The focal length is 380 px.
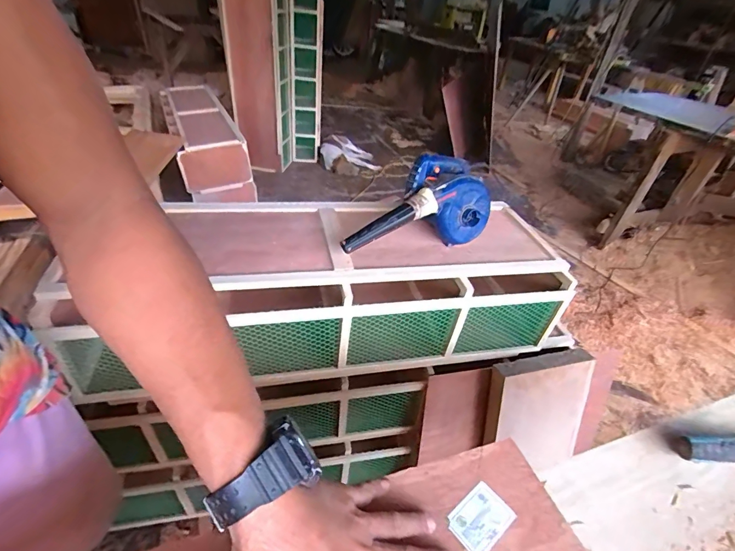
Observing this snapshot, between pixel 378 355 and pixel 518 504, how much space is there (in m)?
0.523

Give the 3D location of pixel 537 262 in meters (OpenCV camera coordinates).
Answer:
(0.401, -0.032, 0.898)

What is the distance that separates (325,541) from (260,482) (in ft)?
0.223

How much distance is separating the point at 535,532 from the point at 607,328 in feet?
6.723

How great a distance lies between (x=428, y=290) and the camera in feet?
2.763

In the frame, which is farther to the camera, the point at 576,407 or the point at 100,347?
the point at 576,407

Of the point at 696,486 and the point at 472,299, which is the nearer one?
the point at 696,486

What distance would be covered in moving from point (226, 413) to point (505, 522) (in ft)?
0.923

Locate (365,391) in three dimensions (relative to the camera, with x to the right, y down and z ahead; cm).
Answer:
(-0.5, 27.9, 91.7)

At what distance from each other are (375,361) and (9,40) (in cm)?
79.1

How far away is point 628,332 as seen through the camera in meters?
2.038

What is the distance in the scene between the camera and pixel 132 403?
783mm

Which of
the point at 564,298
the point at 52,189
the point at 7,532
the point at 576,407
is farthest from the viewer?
the point at 576,407

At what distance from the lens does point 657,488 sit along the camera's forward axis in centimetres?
42.3

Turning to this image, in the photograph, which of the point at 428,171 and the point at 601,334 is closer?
the point at 428,171

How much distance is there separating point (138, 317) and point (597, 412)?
128.2cm

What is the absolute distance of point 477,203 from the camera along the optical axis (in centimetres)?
86.7

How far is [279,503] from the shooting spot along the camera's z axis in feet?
0.824

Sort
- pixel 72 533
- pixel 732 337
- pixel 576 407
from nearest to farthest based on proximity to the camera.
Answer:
pixel 72 533 → pixel 576 407 → pixel 732 337

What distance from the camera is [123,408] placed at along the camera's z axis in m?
0.778

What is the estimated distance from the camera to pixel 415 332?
0.865 metres

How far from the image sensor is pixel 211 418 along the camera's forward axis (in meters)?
0.254

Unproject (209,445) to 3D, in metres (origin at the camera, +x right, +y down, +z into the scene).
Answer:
(-0.103, 0.111, 0.250)
